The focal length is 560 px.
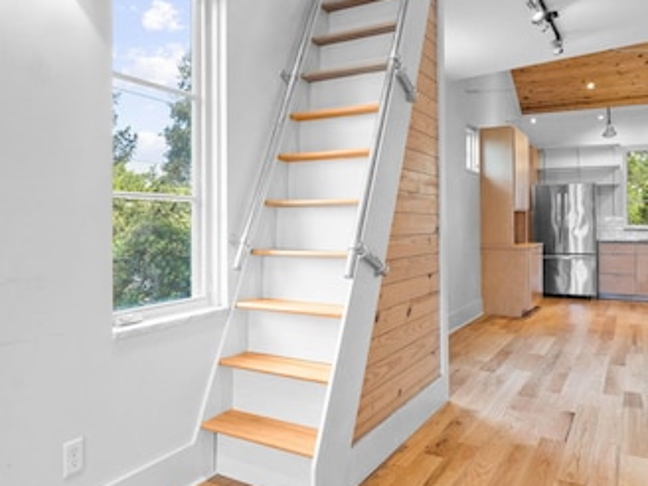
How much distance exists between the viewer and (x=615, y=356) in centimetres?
496

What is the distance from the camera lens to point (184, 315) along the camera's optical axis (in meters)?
2.39

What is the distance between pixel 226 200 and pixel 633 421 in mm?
2686

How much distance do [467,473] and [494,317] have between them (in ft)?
14.8

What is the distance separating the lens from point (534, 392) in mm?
3909

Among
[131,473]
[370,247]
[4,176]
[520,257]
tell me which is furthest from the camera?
[520,257]

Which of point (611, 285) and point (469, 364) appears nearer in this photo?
point (469, 364)

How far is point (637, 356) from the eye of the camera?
4.96 m

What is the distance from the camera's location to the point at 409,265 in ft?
10.0

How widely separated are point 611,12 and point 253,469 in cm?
385

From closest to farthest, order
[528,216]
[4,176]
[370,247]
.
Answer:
[4,176], [370,247], [528,216]

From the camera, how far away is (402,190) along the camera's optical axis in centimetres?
295

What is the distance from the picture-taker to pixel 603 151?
9057 millimetres

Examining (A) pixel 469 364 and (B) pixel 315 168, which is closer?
(B) pixel 315 168

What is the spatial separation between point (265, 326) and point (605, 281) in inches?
294

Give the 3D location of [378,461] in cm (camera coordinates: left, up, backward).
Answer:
(-25, -103, -268)

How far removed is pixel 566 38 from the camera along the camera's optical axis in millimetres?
4577

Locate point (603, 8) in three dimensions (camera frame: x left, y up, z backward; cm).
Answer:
(-196, 166, -390)

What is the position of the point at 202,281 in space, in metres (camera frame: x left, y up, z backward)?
(0.58, -0.18, -2.64)

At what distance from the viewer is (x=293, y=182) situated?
9.99 feet

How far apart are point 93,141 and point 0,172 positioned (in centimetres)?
38

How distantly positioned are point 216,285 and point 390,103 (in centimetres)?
122

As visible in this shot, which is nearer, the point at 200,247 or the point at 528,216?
the point at 200,247
